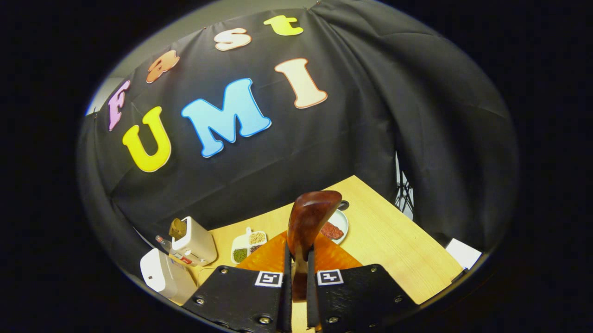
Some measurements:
The camera sees the plate at (344,223) at a depth of 41.9 cm.
Of the wooden spoon at (309,222) and the wooden table at (394,240), the shallower in depth is the wooden spoon.
In this image, the depth of the surface at (406,181) is roughly 74.7 cm.
The surface at (199,182) lies at roughly 61.0 cm from the camera.
From the lens, the surface at (319,147) is about 69.6 cm away.
The camera is separated from the surface at (205,157) by 59.0 cm.
